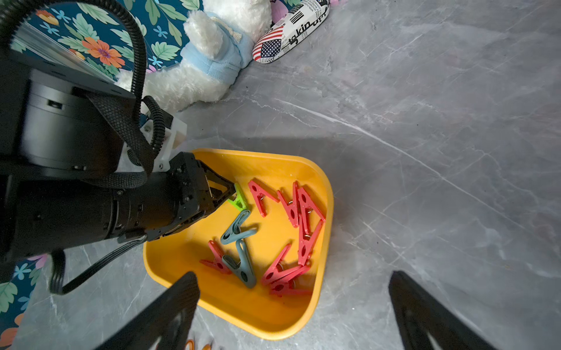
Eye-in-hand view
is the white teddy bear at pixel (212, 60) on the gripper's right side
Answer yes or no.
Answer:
No
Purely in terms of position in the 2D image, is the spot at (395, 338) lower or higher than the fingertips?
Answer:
Lower
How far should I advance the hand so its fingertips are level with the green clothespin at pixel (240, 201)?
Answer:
Around 18.2 centimeters
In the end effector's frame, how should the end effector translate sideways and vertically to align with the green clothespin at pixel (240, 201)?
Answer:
Left by 7.4 centimeters; down by 8.3 centimeters
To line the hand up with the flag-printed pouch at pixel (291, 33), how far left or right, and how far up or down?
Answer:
Right by 0.1 centimeters; up by 13.5 centimeters
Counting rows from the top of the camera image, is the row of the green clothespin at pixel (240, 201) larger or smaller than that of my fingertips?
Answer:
Smaller
